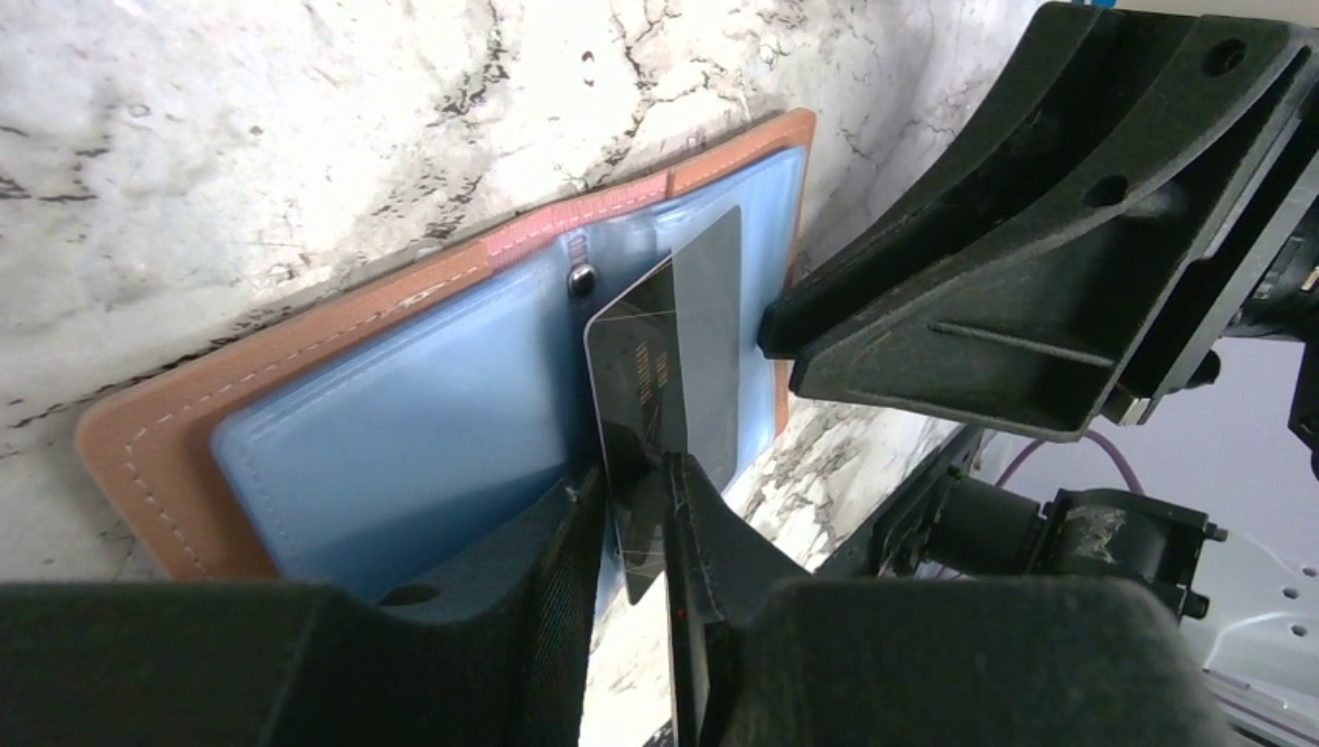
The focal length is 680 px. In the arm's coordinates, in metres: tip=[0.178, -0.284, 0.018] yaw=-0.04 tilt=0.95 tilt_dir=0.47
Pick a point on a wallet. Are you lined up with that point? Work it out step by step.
Wallet: at (143, 431)
Going straight down, the gripper lands at: (632, 465)
Offset right in the picture ≈ -0.079 m
Offset up in the picture ≈ 0.043 m
Picture right, in the arm's axes = (cos(yaw), sin(yaw)) = (cos(-0.04), sin(-0.04)) = (0.999, -0.040)
Picture up, in the arm's axes = (-sin(yaw), cos(yaw)) = (0.040, 0.999)
Move = offset right * picture right + offset up * picture up = -0.079 * (0.999, -0.040) + 0.043 * (0.040, 0.999) = (-0.077, 0.046) m
New position = tip + move = (0.178, -0.284) + (-0.077, 0.046) = (0.101, -0.238) m
Length of the move = sqrt((-0.077)^2 + 0.046^2) = 0.090 m
Lined up (within 0.02 m)? 0.090 >= 0.02, so no
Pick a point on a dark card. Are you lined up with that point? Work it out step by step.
Dark card: at (661, 335)
Going straight down, the gripper lands at: (632, 465)
Offset right in the picture ≈ 0.011 m
Offset up in the picture ≈ 0.028 m
Picture right, in the arm's axes = (cos(yaw), sin(yaw)) = (cos(-0.04), sin(-0.04)) = (0.999, -0.040)
Picture up, in the arm's axes = (-sin(yaw), cos(yaw)) = (0.040, 0.999)
Move = offset right * picture right + offset up * picture up = 0.011 * (0.999, -0.040) + 0.028 * (0.040, 0.999) = (0.012, 0.028) m
New position = tip + move = (0.178, -0.284) + (0.012, 0.028) = (0.190, -0.256) m
Length of the move = sqrt(0.012^2 + 0.028^2) = 0.030 m
Lined up (within 0.02 m)? 0.030 >= 0.02, so no
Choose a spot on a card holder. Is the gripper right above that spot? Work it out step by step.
Card holder: at (409, 444)
Going straight down, the gripper lands at: (632, 465)
Offset right in the picture ≈ -0.048 m
Offset up in the picture ≈ 0.028 m
Picture right, in the arm's axes = (cos(yaw), sin(yaw)) = (cos(-0.04), sin(-0.04)) = (0.999, -0.040)
Picture up, in the arm's axes = (-sin(yaw), cos(yaw)) = (0.040, 0.999)
Move = offset right * picture right + offset up * picture up = -0.048 * (0.999, -0.040) + 0.028 * (0.040, 0.999) = (-0.047, 0.030) m
New position = tip + move = (0.178, -0.284) + (-0.047, 0.030) = (0.131, -0.254) m
Length of the move = sqrt((-0.047)^2 + 0.030^2) = 0.056 m
Lined up (within 0.02 m)? 0.056 >= 0.02, so no
